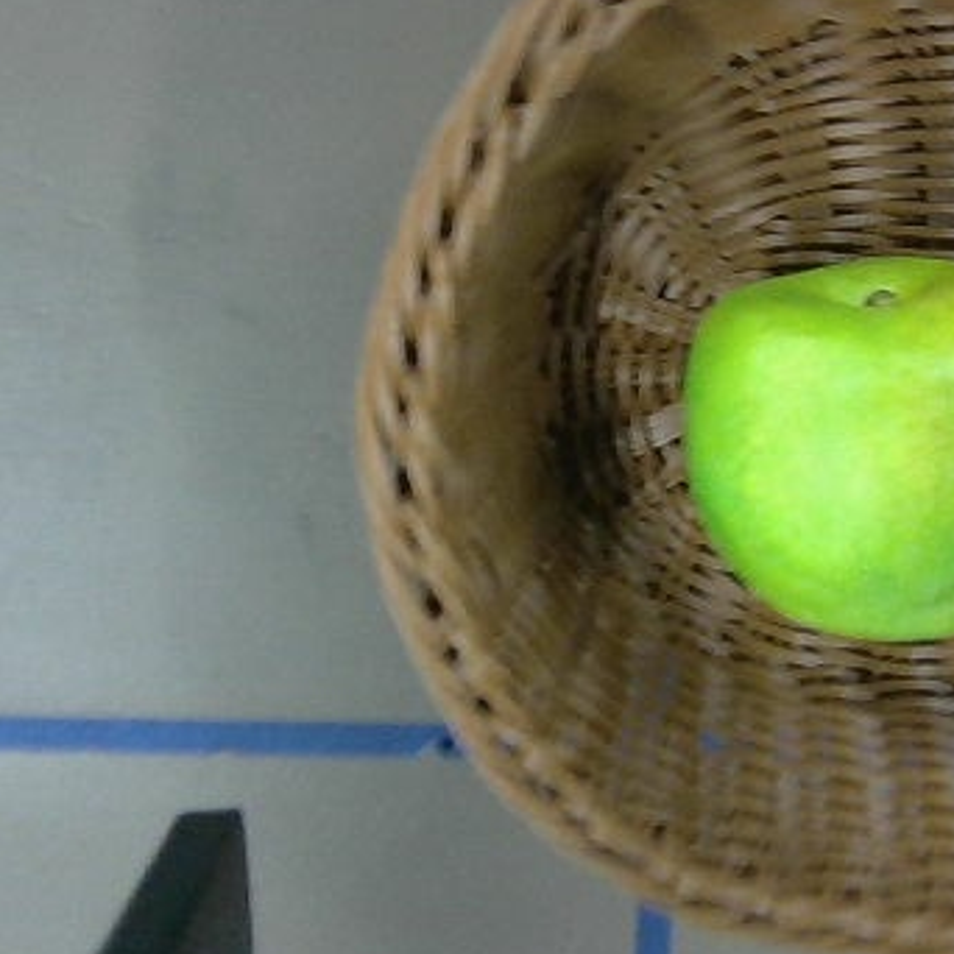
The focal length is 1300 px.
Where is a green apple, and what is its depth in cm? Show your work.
Position in the image: (888, 442)
Opposite edges: (889, 258), (889, 640)
Apparent span = 640 - 258 = 382 px
Physical span ≈ 7.5 cm
Distance = focal length × physical span / apparent span = 1300 × 7.5 / 382 = 25.5 cm
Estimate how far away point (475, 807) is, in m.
0.345
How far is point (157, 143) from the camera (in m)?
0.304
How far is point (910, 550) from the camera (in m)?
0.238
